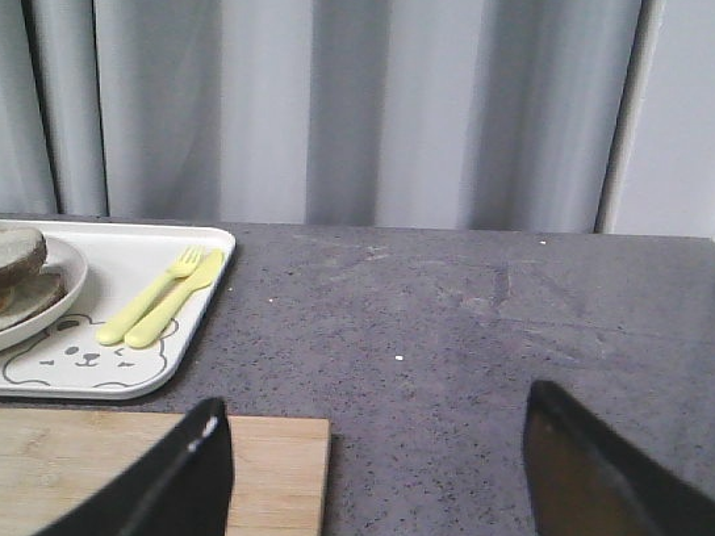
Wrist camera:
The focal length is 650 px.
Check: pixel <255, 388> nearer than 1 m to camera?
Yes
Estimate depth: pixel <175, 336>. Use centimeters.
~51.4 cm
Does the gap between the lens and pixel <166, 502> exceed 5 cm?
Yes
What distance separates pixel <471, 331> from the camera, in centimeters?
~53.7 cm
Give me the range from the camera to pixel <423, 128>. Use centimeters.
~68.2 cm
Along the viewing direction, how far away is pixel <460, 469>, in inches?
~15.8 in
